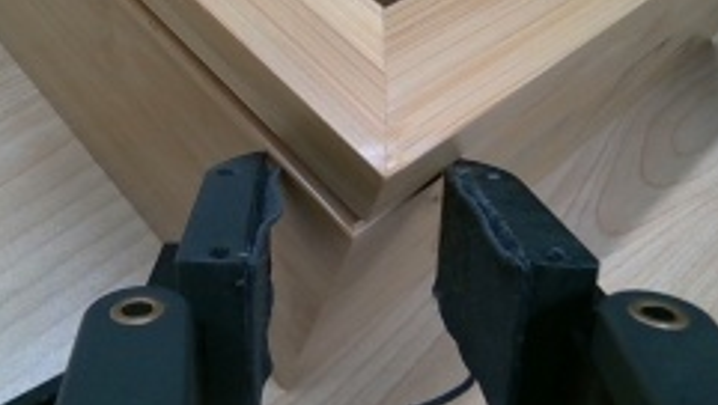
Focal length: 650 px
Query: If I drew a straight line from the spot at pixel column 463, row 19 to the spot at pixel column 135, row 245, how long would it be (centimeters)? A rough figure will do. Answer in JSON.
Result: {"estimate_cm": 11}
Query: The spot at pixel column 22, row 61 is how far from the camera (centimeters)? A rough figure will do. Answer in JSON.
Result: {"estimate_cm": 18}
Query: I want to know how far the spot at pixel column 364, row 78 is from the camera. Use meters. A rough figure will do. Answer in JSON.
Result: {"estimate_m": 0.09}
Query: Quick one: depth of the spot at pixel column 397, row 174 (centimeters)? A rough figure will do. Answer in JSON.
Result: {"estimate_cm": 8}
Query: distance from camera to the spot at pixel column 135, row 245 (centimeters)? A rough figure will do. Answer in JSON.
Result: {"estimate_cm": 17}
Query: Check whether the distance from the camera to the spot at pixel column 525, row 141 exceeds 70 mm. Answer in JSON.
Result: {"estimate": true}
